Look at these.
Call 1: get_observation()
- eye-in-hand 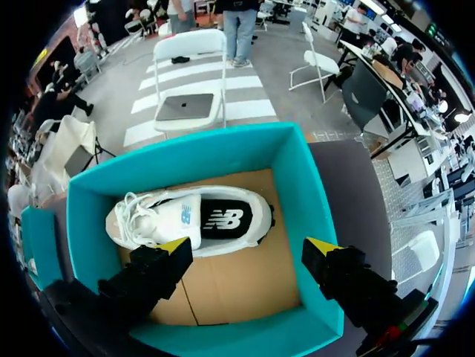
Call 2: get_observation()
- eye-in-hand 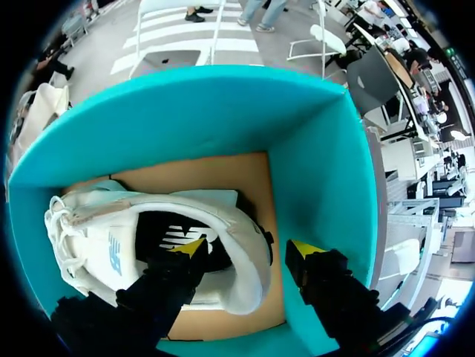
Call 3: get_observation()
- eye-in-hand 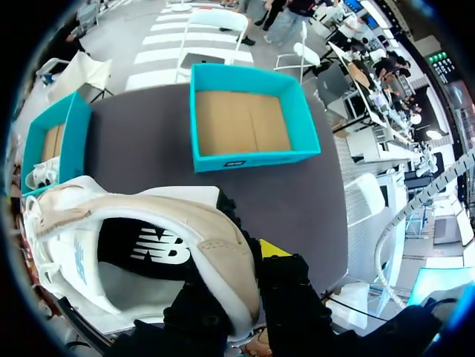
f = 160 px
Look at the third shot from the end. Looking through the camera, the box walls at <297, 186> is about 203 mm away.
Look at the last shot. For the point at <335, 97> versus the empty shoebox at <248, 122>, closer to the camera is the empty shoebox at <248, 122>.
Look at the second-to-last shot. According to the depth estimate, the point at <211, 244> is 127 mm from the camera.
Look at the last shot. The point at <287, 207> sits 544 mm from the camera.
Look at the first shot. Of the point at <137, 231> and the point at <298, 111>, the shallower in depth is the point at <137, 231>.
